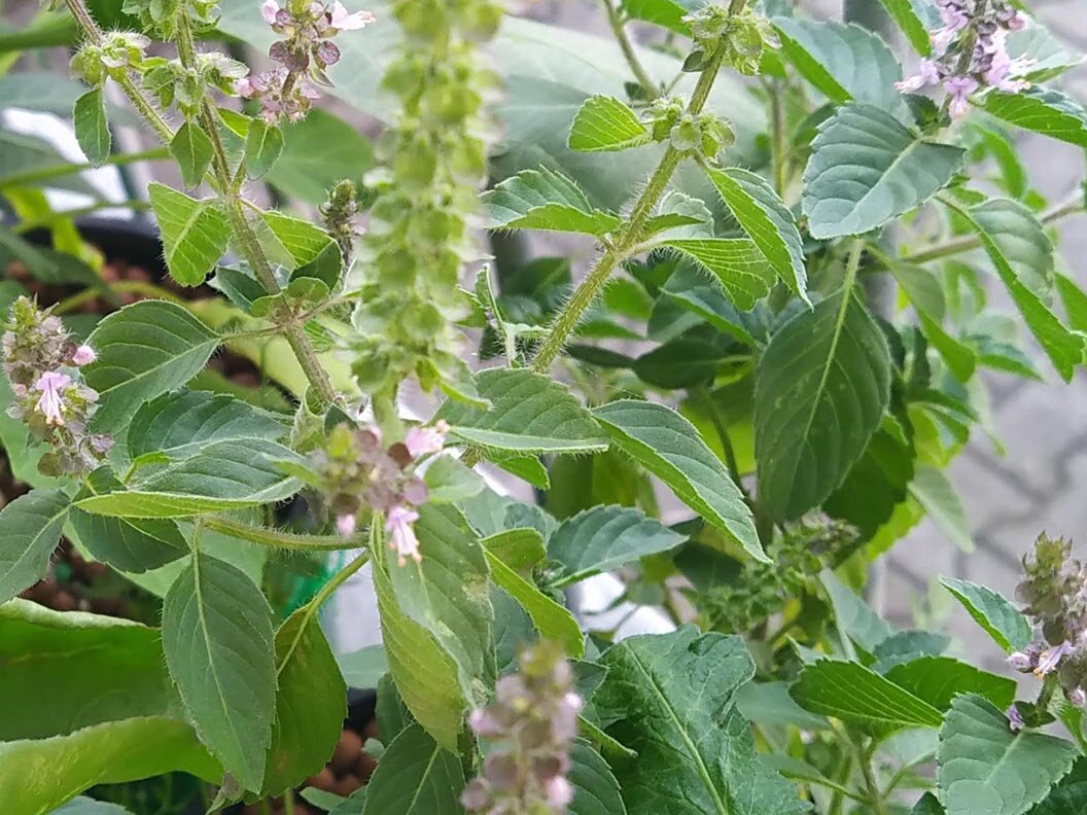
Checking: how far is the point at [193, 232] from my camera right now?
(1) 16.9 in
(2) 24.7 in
1
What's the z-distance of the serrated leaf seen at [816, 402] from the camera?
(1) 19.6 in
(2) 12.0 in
1
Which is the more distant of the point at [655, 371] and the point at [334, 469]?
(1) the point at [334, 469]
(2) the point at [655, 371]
2
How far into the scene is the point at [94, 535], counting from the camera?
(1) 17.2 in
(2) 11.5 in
1
